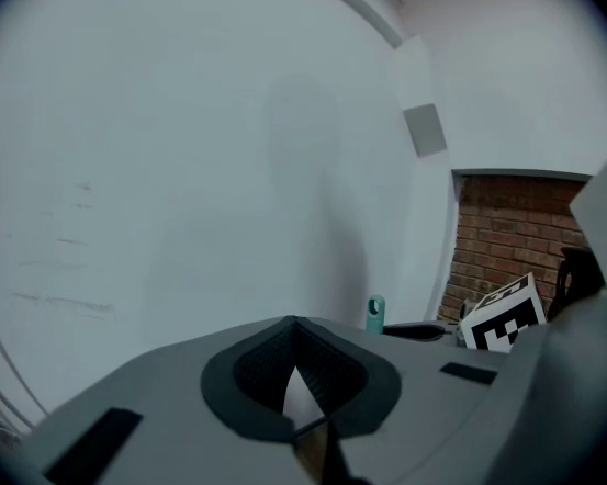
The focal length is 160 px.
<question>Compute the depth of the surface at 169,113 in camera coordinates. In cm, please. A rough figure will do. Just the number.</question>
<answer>17</answer>
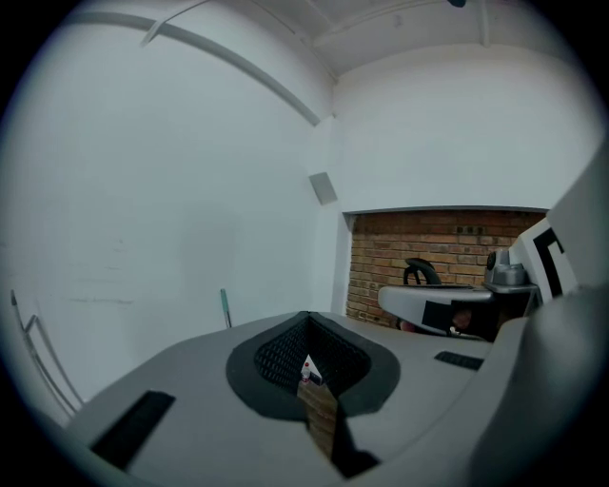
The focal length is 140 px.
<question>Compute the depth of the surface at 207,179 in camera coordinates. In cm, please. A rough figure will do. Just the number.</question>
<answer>46</answer>
